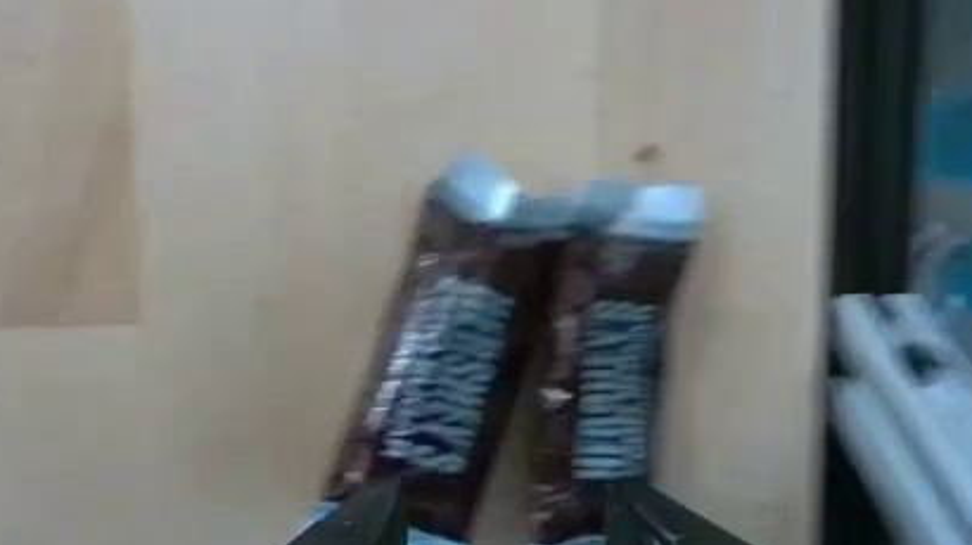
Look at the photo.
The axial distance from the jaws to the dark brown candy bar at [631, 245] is forty-eight millimetres.
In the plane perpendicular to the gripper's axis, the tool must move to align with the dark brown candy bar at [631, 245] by twenty-five millimetres to the right and thirty-one millimetres up.
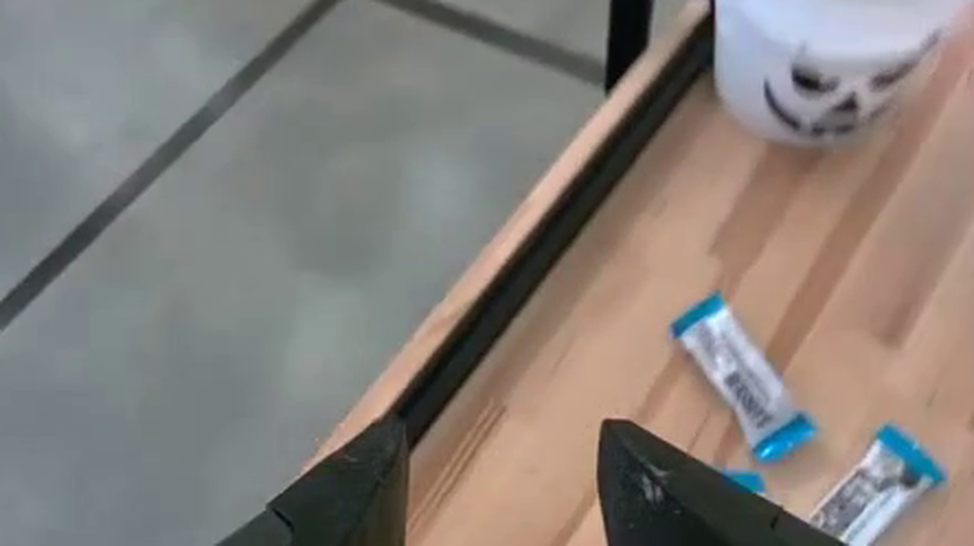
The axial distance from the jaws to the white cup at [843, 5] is two hundred eighty-three millimetres.
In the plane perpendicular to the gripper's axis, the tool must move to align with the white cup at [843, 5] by one hundred eighty-four millimetres to the right and eighty-nine millimetres up.
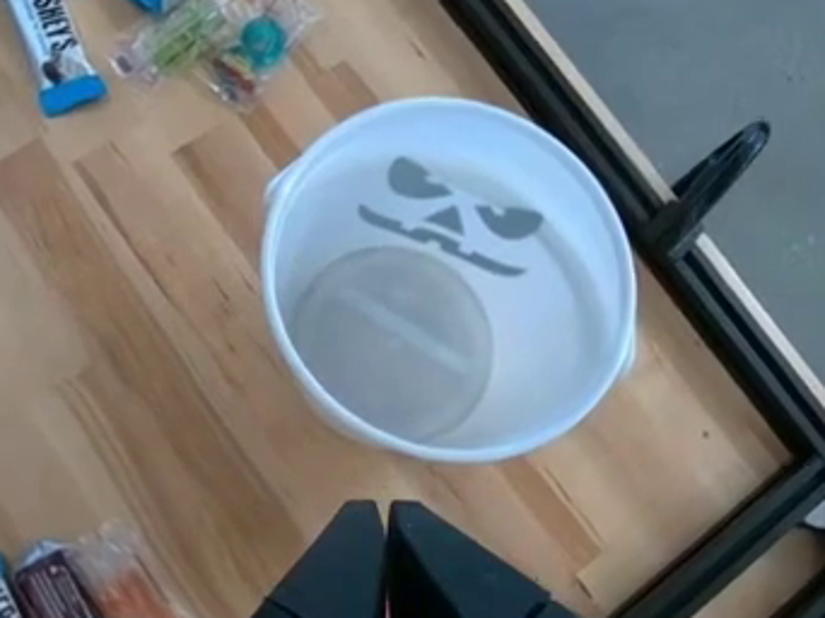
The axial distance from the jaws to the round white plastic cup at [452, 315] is three hundred fourteen millimetres.
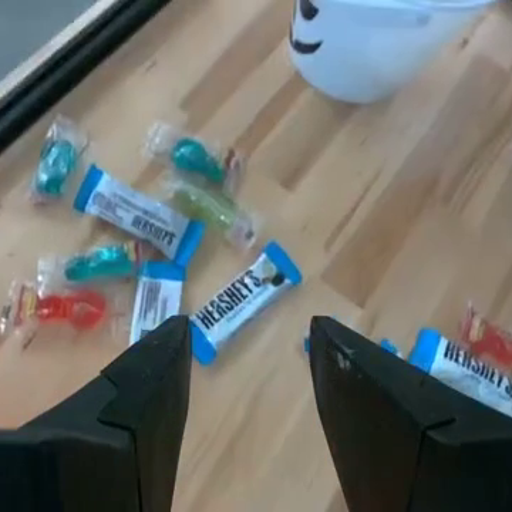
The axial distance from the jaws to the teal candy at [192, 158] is two hundred fifty-one millimetres.
